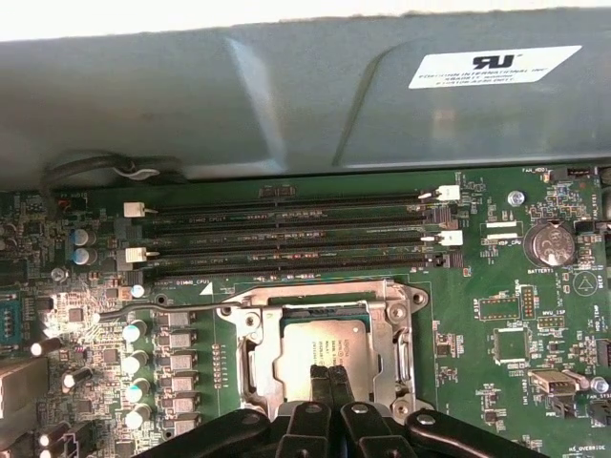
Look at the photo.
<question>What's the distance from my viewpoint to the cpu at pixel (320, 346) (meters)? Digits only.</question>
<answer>0.18</answer>
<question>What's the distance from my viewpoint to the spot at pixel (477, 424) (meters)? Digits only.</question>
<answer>0.18</answer>
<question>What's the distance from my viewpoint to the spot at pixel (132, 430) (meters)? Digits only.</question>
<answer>0.18</answer>
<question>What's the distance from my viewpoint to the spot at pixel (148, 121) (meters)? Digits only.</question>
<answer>0.11</answer>
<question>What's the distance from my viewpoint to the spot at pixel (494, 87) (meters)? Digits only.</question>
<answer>0.09</answer>
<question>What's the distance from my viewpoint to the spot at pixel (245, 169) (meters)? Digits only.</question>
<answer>0.18</answer>
